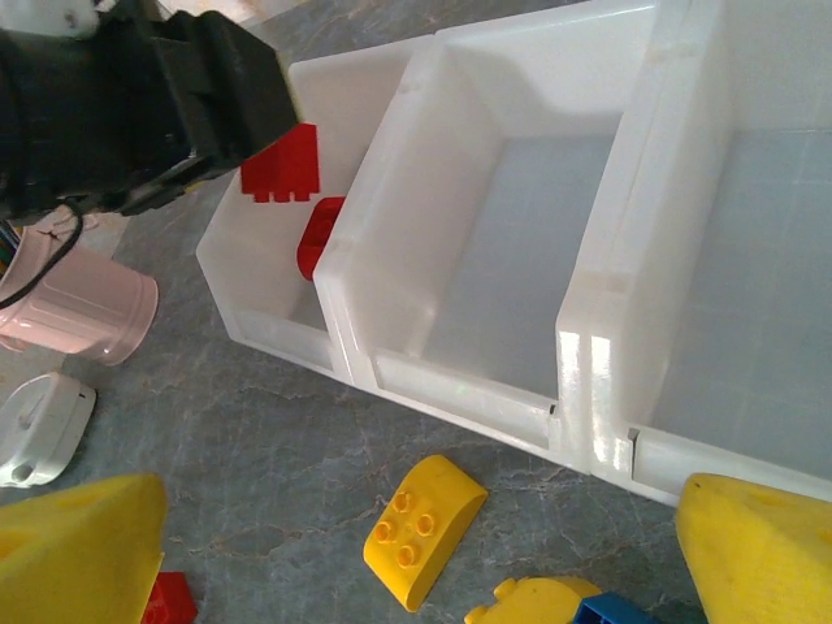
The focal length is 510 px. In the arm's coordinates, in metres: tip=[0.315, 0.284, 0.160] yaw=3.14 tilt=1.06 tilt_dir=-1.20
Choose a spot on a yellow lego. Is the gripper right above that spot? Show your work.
Yellow lego: pixel (432, 510)
Spot straight below the gripper: (619, 542)
Error right in the picture: about -0.073 m
Error up in the picture: about 0.015 m
Picture right, in the arm's axes = (cos(yaw), sin(yaw)) = (cos(3.14), sin(3.14)) = (-1.000, 0.002)
Picture up, in the arm's axes = (-sin(yaw), cos(yaw)) = (-0.002, -1.000)
Move = error right * picture right + error up * picture up = -0.073 * (-1.000, 0.002) + 0.015 * (-0.002, -1.000) = (0.073, -0.015) m
Target = tip + move = (0.315, 0.284) + (0.073, -0.015) = (0.388, 0.269) m
Length of the move = sqrt(0.073^2 + (-0.015)^2) = 0.075 m
Lined up (within 0.02 m)? 0.075 >= 0.02, so no
